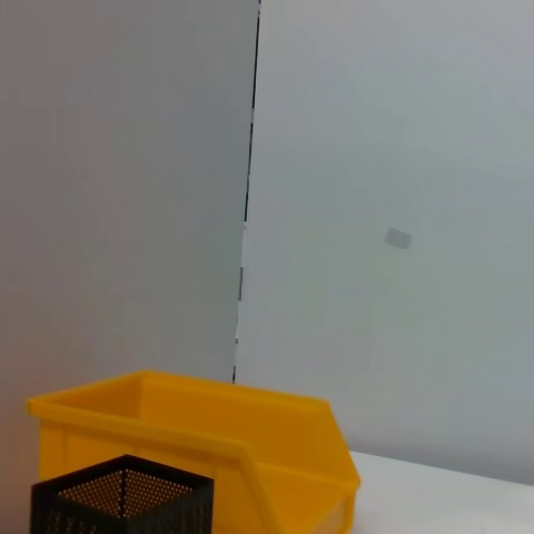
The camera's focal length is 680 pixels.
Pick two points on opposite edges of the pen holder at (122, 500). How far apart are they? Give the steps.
Real size ≈ 9.5 cm
Edge pixels: (31, 495), (213, 495)
Size in the image = 213 − 31 = 182 px
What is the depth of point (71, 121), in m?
0.57
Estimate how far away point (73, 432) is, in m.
0.48
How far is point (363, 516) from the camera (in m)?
0.63
